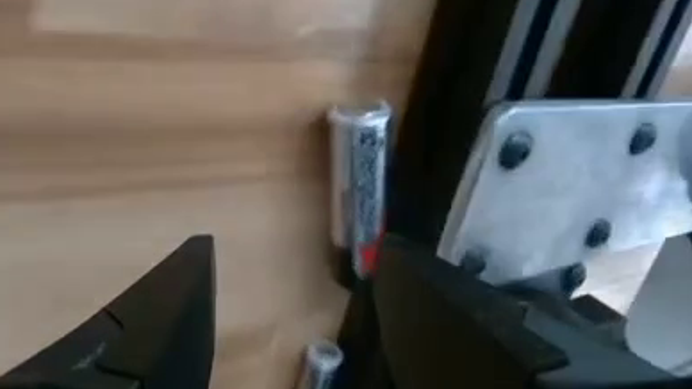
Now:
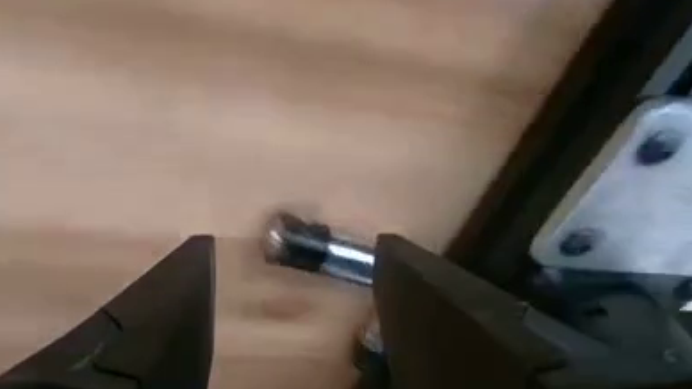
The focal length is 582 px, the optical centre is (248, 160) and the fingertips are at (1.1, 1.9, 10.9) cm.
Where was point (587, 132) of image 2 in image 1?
[450, 148]
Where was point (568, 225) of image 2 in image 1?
[461, 245]
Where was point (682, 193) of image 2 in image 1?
[543, 189]
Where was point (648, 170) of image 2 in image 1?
[512, 175]
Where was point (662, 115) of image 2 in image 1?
[509, 118]
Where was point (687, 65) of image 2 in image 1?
[516, 65]
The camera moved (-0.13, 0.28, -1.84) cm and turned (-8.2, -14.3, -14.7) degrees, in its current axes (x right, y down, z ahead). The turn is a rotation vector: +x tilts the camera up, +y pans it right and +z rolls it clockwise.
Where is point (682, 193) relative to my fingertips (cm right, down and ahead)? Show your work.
Match in image 1: (543, 189)
Lens distortion: small
Corrected for the turn = (543, 189) rotated by (8.2, 14.3, 14.7) degrees = (742, 211)
Disparity in x = 742 − 682 = 60 px
Pixels from centre = 742 − 248 = 494 px
Depth = (focal length × move right − pixels from centre × move ahead) / disparity = (582 × (-0.13) − 494 × (-1.84)) / 60 = (-75.66 − (-908.96)) / 60 = 833.3 / 60 = 13.9 cm
Right of the camera = (x − centre x) × depth / focal length = (682 − 248) × 13.9 / 582 = 10.4 cm
Down from the camera = (y − centre y) × depth / focal length = (193 − 160) × 13.9 / 582 = 0.8 cm
Offset = (right, down, depth) − fingertips = (10.4, 0.8, 13.9) − (1.1, 1.9, 10.9) = (9.3, -1.1, 3.0) cm
Would closing now pinch that exact spot? no
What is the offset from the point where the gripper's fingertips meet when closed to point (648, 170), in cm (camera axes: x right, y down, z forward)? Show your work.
Match in image 1: (512, 175)
Lens distortion: small
Corrected for the turn = (512, 175) rotated by (8.2, 14.3, 14.7) degrees = (708, 186)
Disparity in x = 708 − 648 = 60 px
Pixels from centre = 708 − 248 = 460 px
Depth = (focal length × move right − pixels from centre × move ahead) / disparity = (582 × (-0.13) − 460 × (-1.84)) / 60 = (-75.66 − (-846.4)) / 60 = 770.74 / 60 = 12.8 cm
Right of the camera = (x − centre x) × depth / focal length = (648 − 248) × 12.8 / 582 = 8.8 cm
Down from the camera = (y − centre y) × depth / focal length = (170 − 160) × 12.8 / 582 = 0.2 cm
Offset = (right, down, depth) − fingertips = (8.8, 0.2, 12.8) − (1.1, 1.9, 10.9) = (7.7, -1.7, 1.9) cm
Would closing now pinch that exact spot? no
